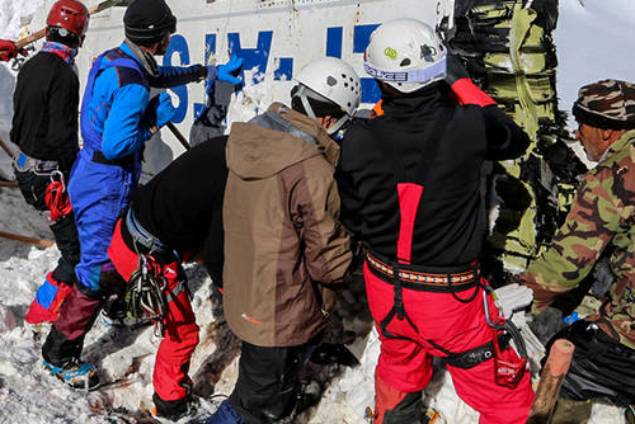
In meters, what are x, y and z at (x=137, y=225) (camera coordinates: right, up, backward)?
(-0.95, -0.07, -3.05)

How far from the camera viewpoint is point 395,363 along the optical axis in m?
2.93

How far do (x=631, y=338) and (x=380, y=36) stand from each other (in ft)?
5.37

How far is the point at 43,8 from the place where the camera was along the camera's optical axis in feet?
23.8

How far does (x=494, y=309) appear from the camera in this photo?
2.66 metres

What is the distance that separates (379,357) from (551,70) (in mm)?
1805

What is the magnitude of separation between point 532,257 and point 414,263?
1.28 m

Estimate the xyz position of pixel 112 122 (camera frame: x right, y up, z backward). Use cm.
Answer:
(-117, 51, -325)

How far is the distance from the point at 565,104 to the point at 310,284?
27.2 ft

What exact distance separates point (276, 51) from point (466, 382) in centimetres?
284

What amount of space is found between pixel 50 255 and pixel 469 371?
3677mm

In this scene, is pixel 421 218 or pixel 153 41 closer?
pixel 421 218

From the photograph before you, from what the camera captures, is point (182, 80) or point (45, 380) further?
point (182, 80)

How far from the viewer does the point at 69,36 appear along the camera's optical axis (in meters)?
3.73

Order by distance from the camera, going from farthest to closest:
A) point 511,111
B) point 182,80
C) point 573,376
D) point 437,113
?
1. point 182,80
2. point 511,111
3. point 573,376
4. point 437,113

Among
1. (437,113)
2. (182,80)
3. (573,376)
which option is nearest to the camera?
(437,113)

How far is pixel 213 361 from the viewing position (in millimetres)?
3966

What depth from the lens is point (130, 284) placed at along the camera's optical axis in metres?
3.17

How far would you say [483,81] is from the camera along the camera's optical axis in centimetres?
336

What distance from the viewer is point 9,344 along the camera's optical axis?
3.83m

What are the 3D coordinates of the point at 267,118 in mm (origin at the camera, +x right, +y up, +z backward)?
(-217, 402, -2505)

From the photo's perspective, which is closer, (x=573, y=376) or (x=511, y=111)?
(x=573, y=376)

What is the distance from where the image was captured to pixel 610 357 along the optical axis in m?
2.67
